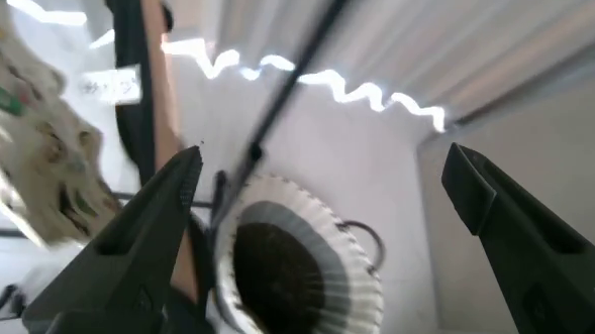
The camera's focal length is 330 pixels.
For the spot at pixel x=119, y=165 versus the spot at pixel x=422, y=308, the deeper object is the spot at pixel x=422, y=308.
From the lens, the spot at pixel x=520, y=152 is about 1.13 metres away.
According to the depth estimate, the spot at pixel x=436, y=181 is 1.47 metres from the camera.
